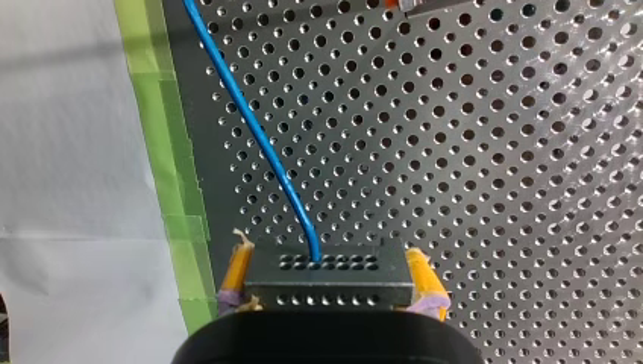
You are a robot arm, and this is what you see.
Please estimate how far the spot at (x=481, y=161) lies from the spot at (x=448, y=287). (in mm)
Approximately 116mm
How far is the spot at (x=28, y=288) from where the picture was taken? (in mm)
Approximately 528mm
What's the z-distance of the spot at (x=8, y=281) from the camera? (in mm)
Approximately 538mm
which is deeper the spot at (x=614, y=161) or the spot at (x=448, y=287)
The spot at (x=448, y=287)
